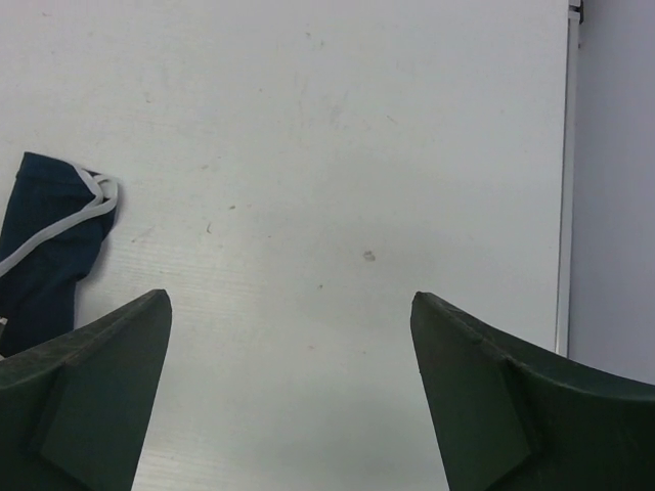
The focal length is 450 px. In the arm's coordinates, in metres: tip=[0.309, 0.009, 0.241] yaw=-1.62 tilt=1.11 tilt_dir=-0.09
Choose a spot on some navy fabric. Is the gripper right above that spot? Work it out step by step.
Navy fabric: at (29, 296)
Where the gripper would land: (275, 331)
Gap right in the picture ≈ -0.204 m
Gap up in the picture ≈ 0.027 m
Picture right, in the arm's axes = (cos(yaw), sin(yaw)) = (cos(-1.62), sin(-1.62)) = (-0.049, -0.999)
Picture up, in the arm's axes = (-sin(yaw), cos(yaw)) = (0.999, -0.049)
Move = gap right × picture right + gap up × picture up = -0.204 × (-0.049, -0.999) + 0.027 × (0.999, -0.049) = (0.037, 0.202) m
Target = tip + move = (0.309, 0.009) + (0.037, 0.202) = (0.346, 0.211) m
Distance to move = √(0.037² + 0.202²) = 0.205 m
Lined up (within 0.02 m)? 0.205 ≥ 0.02, so no
